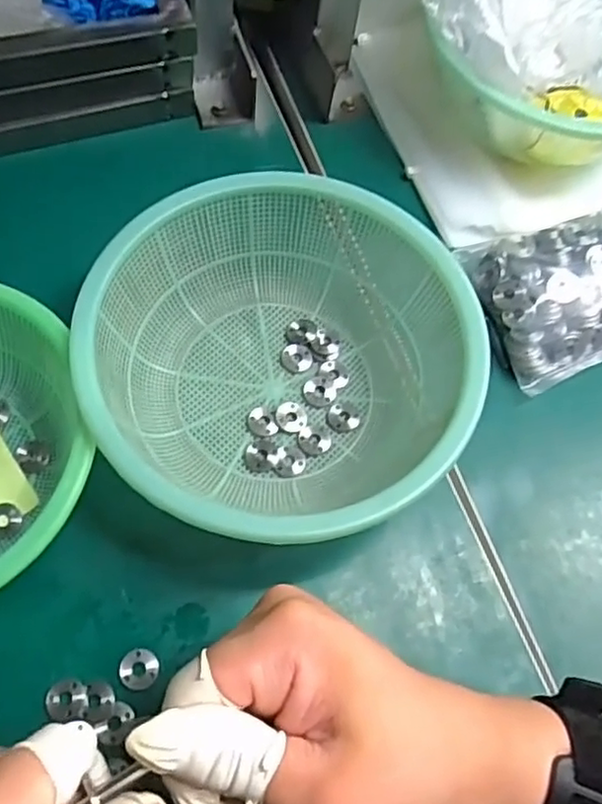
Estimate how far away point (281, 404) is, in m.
0.291
